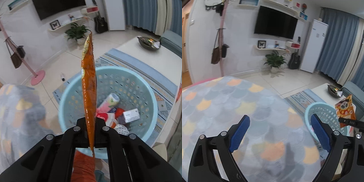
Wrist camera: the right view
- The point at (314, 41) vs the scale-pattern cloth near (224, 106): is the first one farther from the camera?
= Yes
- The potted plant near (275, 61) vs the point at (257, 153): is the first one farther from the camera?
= Yes
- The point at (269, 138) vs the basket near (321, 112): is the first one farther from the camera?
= No
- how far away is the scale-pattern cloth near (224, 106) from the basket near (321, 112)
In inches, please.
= 19.0
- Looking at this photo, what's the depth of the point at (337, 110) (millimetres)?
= 249
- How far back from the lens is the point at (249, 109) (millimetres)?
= 227
